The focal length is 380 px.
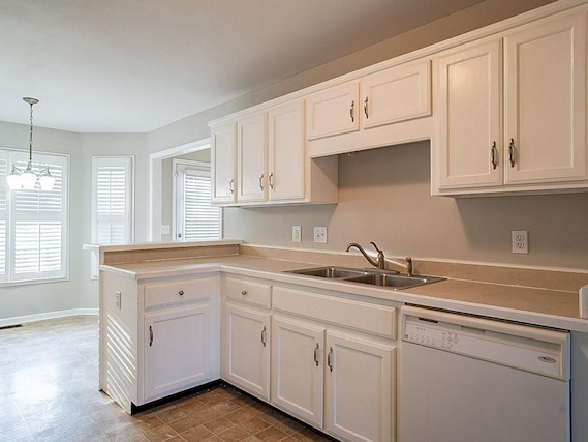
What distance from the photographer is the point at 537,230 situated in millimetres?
1907

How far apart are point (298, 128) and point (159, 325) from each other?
1629 millimetres

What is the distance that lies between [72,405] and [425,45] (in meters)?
3.30

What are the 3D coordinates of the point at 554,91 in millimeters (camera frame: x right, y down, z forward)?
(1073, -532, 1573)

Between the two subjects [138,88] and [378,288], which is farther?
[138,88]

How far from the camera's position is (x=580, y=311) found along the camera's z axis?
4.46 feet

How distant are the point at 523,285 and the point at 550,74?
100 cm

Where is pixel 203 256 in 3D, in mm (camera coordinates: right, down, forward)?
(-806, 311, 3366)

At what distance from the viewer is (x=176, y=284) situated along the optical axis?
8.48 ft

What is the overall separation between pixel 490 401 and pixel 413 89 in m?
1.50

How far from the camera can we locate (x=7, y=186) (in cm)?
464

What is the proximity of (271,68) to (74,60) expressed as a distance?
59.9 inches

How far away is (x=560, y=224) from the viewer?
1.84m

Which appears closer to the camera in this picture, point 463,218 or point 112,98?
point 463,218

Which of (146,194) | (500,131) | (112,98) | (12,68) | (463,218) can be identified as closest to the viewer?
(500,131)

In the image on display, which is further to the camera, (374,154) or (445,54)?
(374,154)

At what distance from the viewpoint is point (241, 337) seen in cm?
264

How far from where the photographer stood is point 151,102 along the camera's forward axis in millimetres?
3986

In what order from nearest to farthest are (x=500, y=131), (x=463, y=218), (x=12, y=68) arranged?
1. (x=500, y=131)
2. (x=463, y=218)
3. (x=12, y=68)

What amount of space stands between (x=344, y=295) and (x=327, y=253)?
894mm

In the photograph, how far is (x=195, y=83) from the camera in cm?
342

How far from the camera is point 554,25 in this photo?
1.57 metres

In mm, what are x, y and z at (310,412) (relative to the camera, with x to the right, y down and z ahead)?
(94, 1086, 2163)
